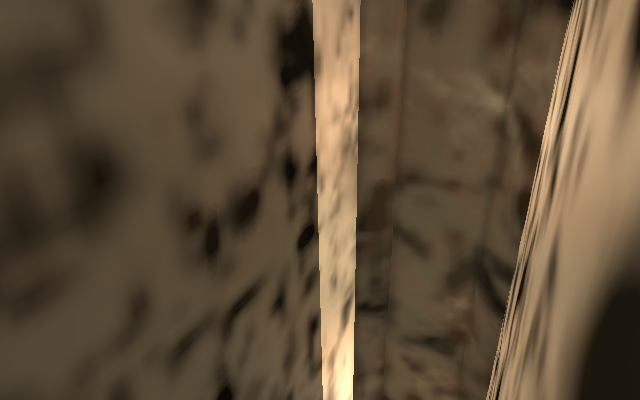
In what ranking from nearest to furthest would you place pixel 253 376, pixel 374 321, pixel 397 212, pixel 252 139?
pixel 252 139 < pixel 253 376 < pixel 397 212 < pixel 374 321

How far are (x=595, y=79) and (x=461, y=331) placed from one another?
28.0 cm

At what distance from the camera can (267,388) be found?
0.701 ft

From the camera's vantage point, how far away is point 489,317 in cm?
28.8

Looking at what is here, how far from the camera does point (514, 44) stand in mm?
227

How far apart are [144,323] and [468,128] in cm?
20.3

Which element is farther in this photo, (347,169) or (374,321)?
(374,321)

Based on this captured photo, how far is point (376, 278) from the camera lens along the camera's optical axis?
321 mm

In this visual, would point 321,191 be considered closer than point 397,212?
Yes

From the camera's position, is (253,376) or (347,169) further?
(347,169)

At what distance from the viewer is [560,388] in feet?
0.155

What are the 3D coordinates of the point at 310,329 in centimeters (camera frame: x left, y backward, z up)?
(0.5, -25.2, -7.5)

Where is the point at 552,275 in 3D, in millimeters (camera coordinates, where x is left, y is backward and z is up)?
(-39, -73, -13)

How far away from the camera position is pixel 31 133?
90mm

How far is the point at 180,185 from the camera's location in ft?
0.435

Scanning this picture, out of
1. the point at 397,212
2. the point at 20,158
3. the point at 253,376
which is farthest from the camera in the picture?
the point at 397,212

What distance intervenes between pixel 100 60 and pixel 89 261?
49 millimetres

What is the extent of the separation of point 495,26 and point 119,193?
204mm

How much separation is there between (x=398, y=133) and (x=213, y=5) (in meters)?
0.166

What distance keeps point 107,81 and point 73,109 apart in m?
0.011

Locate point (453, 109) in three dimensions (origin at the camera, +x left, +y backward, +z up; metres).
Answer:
(-0.078, -0.254, 0.053)

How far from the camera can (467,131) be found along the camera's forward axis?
10.07 inches

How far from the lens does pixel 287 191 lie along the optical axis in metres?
0.196
